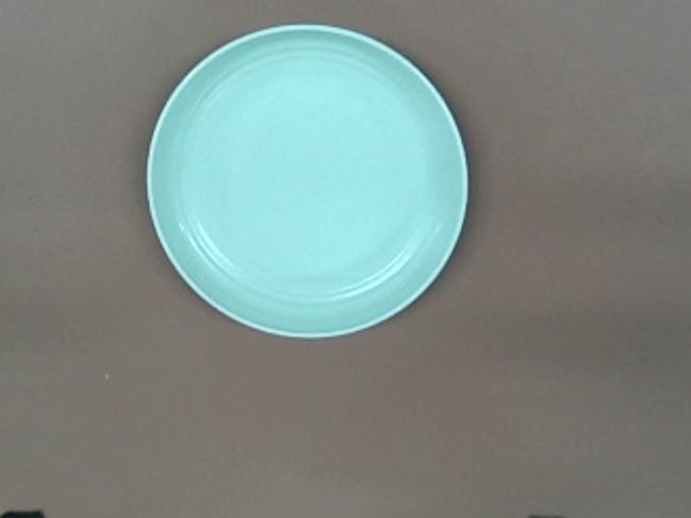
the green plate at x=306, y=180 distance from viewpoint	523mm
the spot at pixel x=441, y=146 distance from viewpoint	502mm
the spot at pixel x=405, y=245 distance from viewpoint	528mm
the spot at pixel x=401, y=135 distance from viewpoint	510mm
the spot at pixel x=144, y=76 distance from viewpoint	512mm
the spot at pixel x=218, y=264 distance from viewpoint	537mm
